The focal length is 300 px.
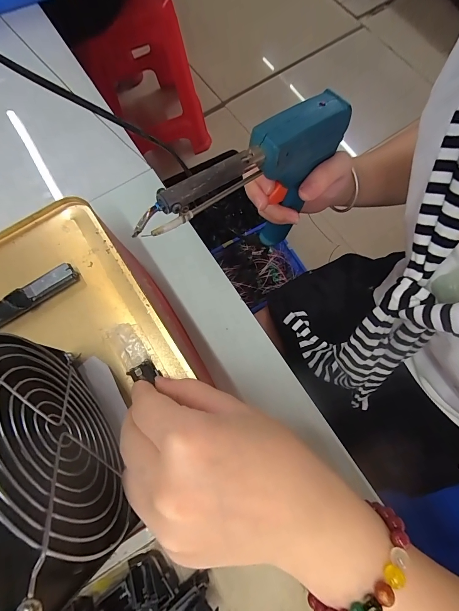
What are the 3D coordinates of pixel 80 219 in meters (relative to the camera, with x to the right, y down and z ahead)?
(-0.122, -0.070, 0.250)

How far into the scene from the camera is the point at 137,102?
136.4 centimetres

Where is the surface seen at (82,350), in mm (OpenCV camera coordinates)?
(-107, 33, 222)

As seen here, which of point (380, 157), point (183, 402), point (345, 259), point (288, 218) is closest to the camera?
point (183, 402)

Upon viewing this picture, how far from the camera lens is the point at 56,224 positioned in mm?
251

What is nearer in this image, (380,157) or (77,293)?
(77,293)

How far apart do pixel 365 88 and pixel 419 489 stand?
2051mm

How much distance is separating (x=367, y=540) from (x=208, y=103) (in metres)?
1.672

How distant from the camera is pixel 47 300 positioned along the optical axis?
0.233m

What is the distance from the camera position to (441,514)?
2.088 feet

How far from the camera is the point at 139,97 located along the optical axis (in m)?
1.337

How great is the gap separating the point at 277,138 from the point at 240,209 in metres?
0.946

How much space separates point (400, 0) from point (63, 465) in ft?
7.677

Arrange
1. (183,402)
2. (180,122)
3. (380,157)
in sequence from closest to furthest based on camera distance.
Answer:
(183,402) < (380,157) < (180,122)

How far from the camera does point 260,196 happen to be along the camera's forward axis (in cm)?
25.6

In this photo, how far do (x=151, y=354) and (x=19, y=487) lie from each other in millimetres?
111

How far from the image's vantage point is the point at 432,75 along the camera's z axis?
5.430 ft

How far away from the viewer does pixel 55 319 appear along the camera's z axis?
0.231 metres

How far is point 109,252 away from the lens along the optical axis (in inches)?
9.56

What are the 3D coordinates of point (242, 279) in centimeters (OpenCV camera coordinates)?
(4.0, -8.3, 98.2)

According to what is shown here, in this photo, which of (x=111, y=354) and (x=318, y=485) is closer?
(x=318, y=485)

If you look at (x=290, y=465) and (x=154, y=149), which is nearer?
(x=290, y=465)
